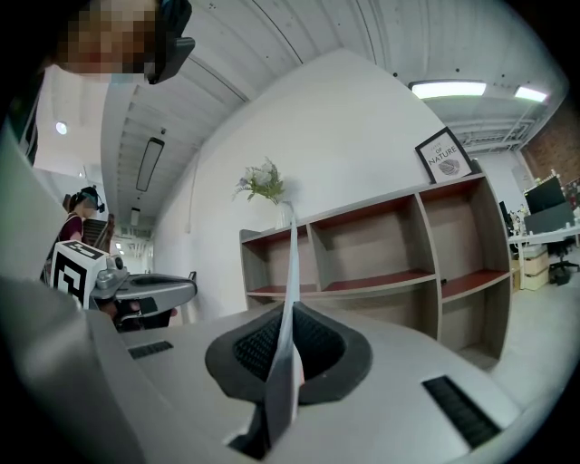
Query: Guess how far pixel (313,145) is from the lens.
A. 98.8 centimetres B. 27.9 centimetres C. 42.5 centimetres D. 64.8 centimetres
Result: D
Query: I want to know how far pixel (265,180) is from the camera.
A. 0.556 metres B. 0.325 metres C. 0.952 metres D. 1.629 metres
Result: A
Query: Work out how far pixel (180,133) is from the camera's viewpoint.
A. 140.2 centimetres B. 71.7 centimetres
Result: A
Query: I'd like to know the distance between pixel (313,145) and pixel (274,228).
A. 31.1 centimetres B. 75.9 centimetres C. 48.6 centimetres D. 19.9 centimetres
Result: C
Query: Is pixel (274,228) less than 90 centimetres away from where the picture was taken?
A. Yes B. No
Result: A
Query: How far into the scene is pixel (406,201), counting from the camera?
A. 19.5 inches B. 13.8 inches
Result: B
